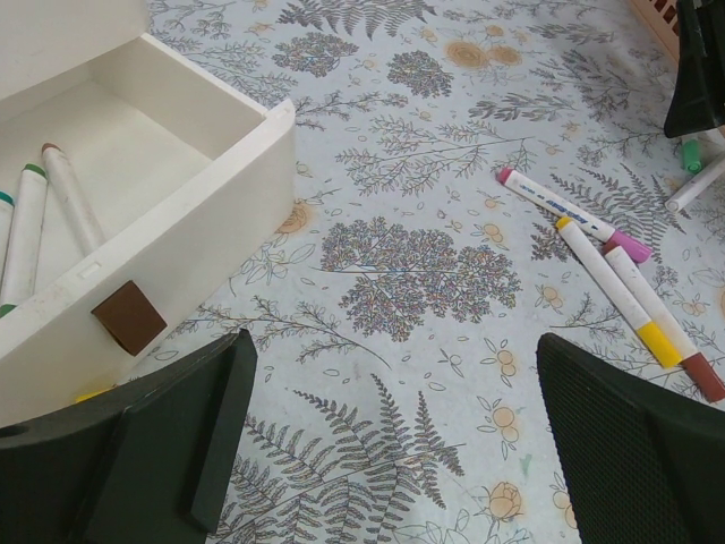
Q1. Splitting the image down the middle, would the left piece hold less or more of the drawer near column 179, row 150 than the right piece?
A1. more

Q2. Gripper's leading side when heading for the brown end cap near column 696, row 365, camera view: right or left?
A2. right

